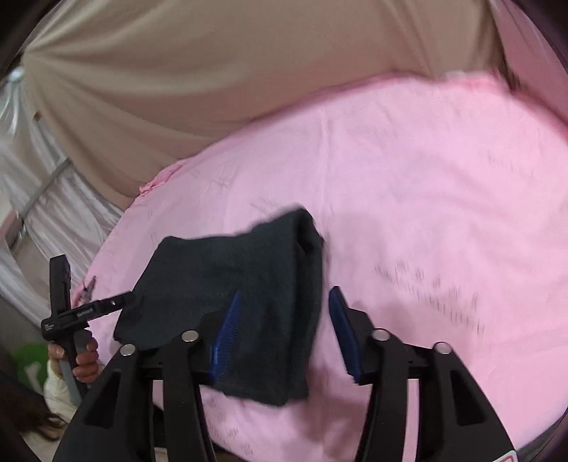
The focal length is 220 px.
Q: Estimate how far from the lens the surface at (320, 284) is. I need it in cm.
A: 20.0 cm
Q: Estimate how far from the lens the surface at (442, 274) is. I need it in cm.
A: 15.9 cm
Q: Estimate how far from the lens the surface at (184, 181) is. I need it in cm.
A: 69.1 cm
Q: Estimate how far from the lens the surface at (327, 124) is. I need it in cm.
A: 45.8 cm
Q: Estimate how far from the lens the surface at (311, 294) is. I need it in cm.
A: 19.3 cm
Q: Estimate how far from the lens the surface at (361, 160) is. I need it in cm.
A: 31.8 cm
